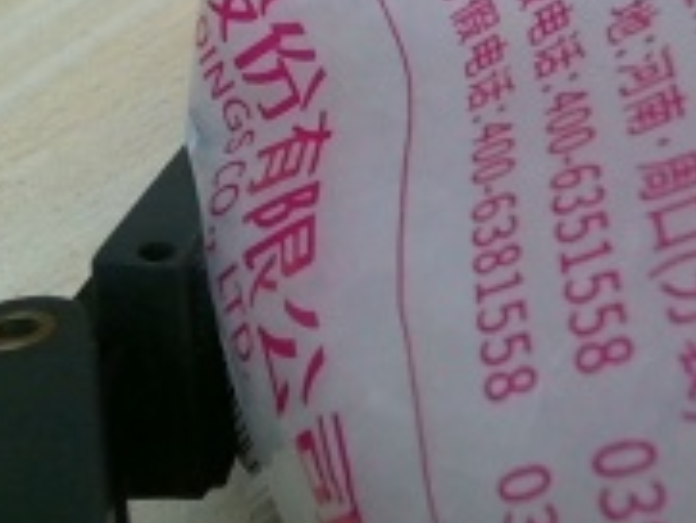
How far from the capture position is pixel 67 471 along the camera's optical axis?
5.7cm

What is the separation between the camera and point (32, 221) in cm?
11.5

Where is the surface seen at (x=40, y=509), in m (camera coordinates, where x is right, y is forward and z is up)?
(-0.018, 0.054, -0.015)

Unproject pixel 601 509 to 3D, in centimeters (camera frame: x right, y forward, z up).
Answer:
(1.5, 4.8, -1.4)

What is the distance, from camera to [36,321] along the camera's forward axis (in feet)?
0.238

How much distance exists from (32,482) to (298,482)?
0.056ft

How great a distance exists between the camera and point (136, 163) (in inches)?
4.63

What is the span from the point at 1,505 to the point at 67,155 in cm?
7.3

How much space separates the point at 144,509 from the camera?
3.98 inches

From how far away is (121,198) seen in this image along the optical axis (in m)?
0.116

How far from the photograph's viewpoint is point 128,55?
125 millimetres

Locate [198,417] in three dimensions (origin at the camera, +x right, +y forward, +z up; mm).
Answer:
(-13, 75, -13)

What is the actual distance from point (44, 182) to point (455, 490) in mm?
83

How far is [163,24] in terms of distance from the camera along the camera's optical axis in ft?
0.416

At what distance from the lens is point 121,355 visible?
2.97 inches
